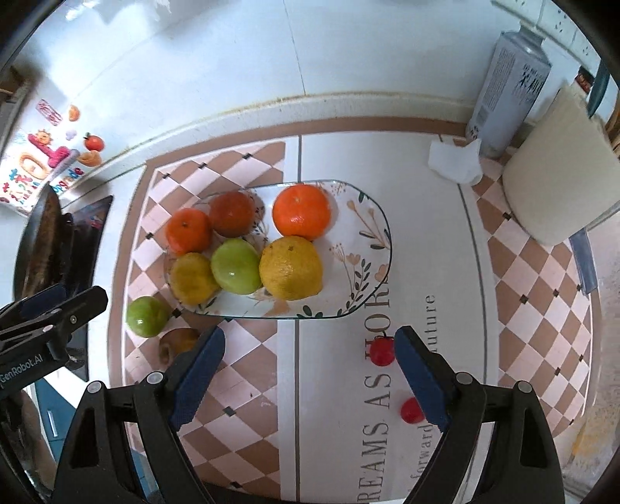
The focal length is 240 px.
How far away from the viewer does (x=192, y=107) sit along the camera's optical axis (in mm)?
307

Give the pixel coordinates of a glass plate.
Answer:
(372, 248)

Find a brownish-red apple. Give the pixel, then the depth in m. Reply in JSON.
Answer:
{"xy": [179, 343], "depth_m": 0.221}

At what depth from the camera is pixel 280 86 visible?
29.2 centimetres

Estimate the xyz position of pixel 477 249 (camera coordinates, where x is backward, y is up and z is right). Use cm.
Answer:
(-25.3, 1.8, 21.9)

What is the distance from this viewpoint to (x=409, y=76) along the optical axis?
25.5 centimetres

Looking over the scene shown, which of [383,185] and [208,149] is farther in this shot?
[208,149]

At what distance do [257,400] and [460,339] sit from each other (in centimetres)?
24.9

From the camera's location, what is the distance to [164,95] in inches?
10.41

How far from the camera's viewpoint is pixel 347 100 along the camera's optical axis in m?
0.306

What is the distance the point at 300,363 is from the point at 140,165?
20.19 inches

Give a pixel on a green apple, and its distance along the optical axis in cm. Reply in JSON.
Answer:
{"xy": [235, 266], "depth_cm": 23.2}

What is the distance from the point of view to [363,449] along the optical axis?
209 mm

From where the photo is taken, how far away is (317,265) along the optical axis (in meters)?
0.225

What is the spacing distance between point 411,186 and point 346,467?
0.368 meters

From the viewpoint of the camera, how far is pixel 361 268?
258 mm

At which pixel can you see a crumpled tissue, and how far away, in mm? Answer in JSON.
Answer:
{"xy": [457, 161], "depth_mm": 277}

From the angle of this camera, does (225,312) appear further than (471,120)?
No

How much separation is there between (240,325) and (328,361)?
0.112 meters

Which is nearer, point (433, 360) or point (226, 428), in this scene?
point (433, 360)

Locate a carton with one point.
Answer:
[508,89]

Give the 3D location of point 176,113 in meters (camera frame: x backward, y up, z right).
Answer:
(-0.311, 0.262, -0.231)

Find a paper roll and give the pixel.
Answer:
[558,190]
